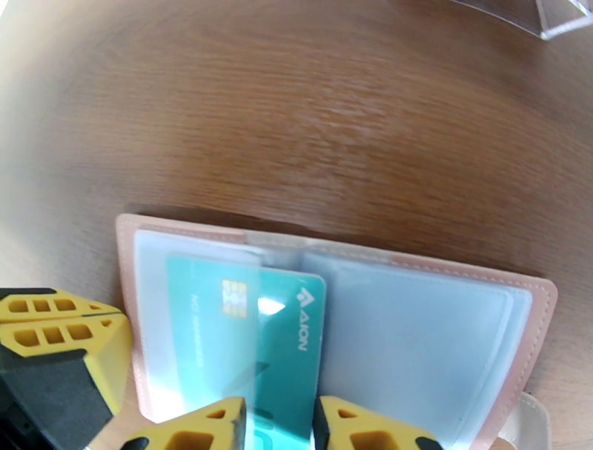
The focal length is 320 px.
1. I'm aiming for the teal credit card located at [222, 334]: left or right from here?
left
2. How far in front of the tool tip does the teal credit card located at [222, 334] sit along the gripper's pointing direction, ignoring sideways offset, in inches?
0.7
